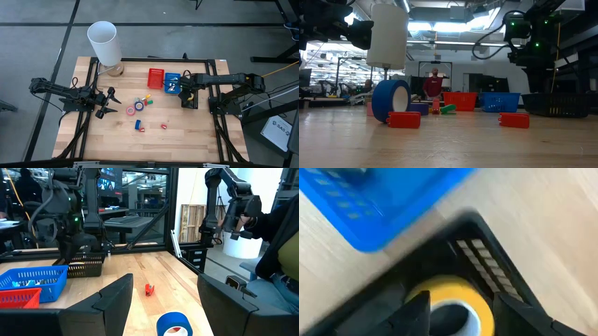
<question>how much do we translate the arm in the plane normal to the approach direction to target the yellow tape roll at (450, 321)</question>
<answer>I'd say 0.4 cm left and 4.4 cm down.</answer>
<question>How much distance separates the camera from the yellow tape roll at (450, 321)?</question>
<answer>It's roughly 16.8 cm from the lens.</answer>
